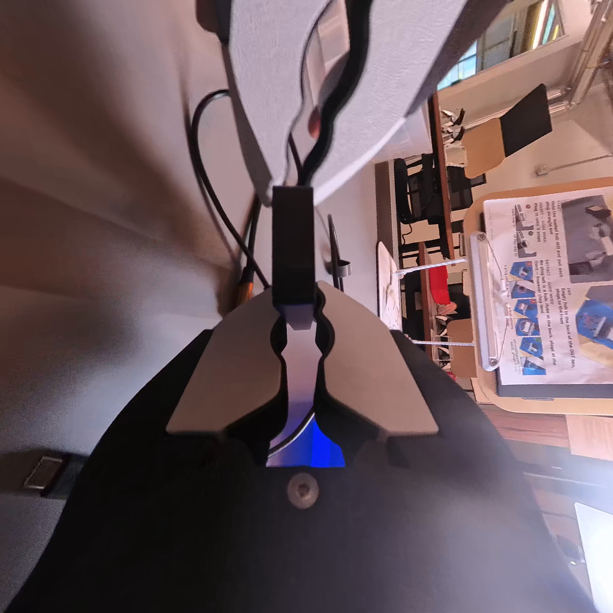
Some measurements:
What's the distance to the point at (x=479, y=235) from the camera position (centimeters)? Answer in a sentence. The camera is separated from the point at (x=479, y=235) by 41.3 cm.
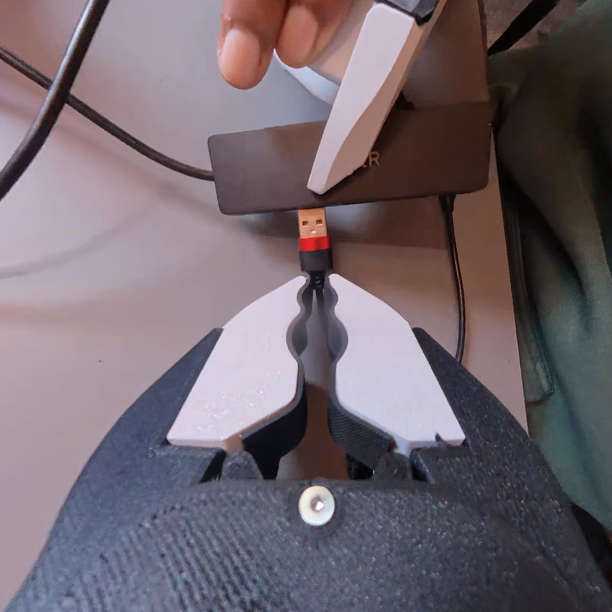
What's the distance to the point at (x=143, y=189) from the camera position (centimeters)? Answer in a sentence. The camera is separated from the point at (x=143, y=189) by 13.7 cm.
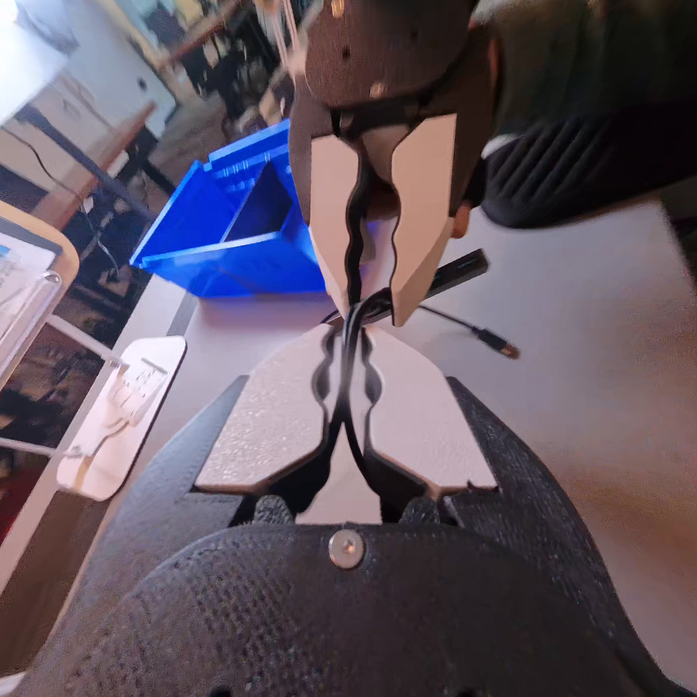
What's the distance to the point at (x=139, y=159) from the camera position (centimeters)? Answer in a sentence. The camera is separated from the point at (x=139, y=159) by 170.9 cm.
